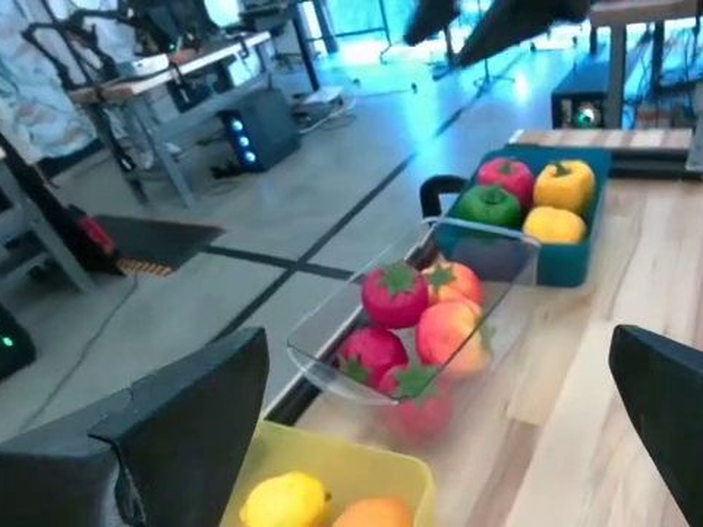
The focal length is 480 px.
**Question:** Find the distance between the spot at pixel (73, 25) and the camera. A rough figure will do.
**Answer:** 3.2 metres.

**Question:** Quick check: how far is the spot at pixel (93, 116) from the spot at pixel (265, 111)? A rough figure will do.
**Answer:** 1.2 metres.

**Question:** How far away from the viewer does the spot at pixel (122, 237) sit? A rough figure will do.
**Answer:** 3.3 metres.

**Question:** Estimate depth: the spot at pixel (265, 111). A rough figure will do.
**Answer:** 3.6 metres.

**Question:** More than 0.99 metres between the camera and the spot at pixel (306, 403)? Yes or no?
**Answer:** No.

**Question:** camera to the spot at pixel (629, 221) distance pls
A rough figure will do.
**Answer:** 0.6 metres.

